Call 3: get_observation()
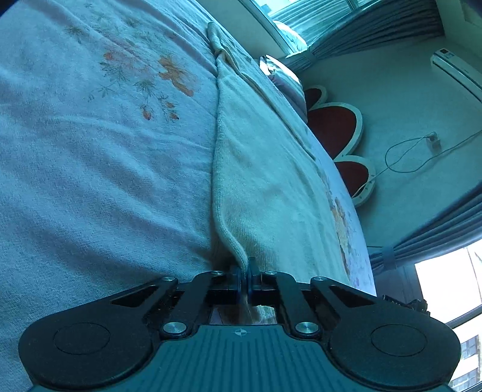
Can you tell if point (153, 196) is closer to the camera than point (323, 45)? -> yep
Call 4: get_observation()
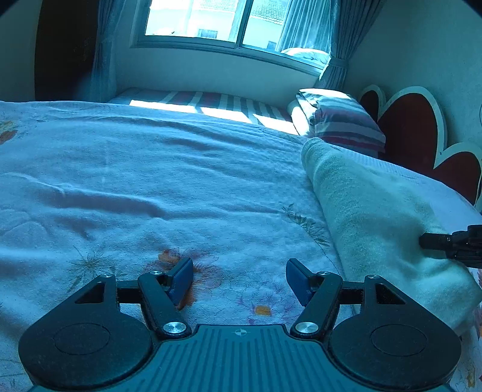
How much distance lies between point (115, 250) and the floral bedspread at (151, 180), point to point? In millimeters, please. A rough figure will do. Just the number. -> 93
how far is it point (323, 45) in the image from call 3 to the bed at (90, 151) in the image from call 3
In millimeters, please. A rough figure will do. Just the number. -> 2298
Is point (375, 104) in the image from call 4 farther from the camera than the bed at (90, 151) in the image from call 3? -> yep
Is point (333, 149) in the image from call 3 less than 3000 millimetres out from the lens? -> yep
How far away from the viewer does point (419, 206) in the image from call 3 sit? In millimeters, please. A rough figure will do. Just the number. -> 1035
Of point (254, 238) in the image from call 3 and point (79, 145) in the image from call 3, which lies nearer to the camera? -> point (79, 145) in the image from call 3
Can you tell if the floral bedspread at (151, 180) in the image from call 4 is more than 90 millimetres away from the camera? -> yep
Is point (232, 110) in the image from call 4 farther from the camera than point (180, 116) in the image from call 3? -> yep
